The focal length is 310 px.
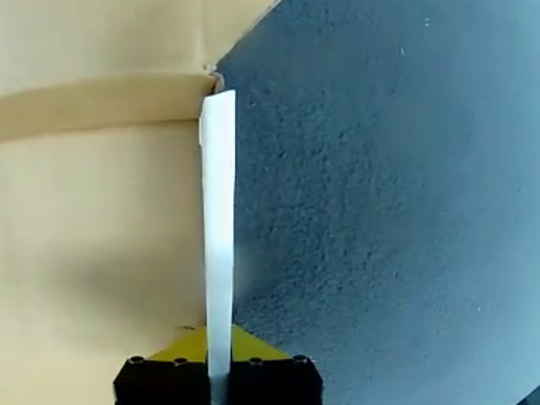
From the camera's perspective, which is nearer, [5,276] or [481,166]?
[5,276]

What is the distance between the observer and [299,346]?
0.12 meters

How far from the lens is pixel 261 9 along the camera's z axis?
0.291 feet

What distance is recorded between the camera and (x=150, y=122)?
89mm

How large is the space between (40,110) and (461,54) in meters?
0.17

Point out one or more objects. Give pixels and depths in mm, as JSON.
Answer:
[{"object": "box floor", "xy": [40, 264], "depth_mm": 84}]

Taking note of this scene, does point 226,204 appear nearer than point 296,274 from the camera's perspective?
Yes

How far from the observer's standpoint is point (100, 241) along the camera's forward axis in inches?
3.53

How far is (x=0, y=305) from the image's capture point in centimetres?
8.3

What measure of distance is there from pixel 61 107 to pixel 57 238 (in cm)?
4.3

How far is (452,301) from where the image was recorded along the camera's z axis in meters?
0.13

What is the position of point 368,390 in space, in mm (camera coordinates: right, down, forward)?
(53, 92, 131)

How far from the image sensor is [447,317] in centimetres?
13.3

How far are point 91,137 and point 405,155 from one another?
0.357ft

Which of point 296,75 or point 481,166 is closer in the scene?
point 296,75

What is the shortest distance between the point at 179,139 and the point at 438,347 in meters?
0.16

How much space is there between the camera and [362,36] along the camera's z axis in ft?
0.32

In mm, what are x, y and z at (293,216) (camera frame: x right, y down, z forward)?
(8, 5, 104)
